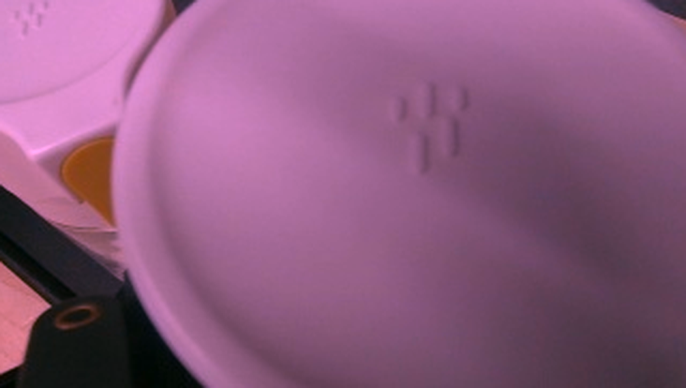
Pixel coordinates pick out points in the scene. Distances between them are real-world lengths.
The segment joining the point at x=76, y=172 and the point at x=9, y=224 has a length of 17cm.
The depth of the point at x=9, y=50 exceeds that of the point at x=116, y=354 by 3cm.
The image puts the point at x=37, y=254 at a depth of 21cm.
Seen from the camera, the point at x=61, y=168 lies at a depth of 9cm.
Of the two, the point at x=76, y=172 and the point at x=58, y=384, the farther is the point at x=76, y=172.
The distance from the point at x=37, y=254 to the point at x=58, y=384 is 18cm.
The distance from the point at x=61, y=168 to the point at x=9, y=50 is 3cm.
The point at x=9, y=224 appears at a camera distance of 22cm.
